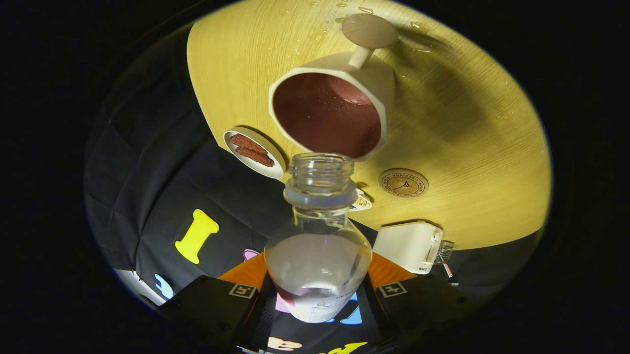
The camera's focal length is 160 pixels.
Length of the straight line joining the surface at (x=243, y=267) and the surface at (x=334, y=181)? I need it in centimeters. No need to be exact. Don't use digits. Ten centimetres.
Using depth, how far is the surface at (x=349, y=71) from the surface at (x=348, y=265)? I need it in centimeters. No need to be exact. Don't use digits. Twelve centimetres.
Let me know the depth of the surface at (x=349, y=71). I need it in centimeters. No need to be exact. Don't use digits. Six centimetres.
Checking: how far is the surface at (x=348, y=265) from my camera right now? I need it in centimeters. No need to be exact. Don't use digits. Eight centimetres.
